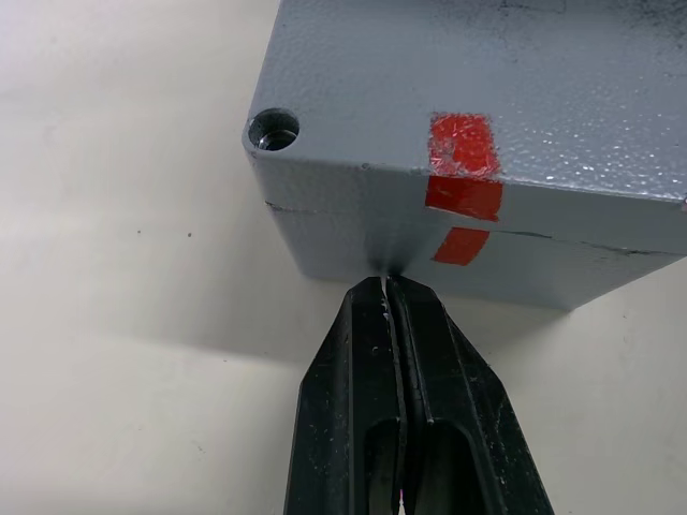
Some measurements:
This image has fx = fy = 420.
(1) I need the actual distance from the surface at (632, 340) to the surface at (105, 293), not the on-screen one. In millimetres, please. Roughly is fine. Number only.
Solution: 141
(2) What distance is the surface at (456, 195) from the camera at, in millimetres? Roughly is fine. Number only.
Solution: 64
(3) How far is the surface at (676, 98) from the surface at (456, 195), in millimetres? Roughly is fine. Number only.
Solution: 39
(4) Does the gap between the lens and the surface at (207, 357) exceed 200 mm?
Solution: No
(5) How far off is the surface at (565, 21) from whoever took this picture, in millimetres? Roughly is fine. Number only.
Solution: 71
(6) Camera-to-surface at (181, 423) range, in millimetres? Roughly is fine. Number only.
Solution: 104
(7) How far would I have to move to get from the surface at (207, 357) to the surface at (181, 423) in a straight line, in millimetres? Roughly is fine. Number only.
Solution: 17
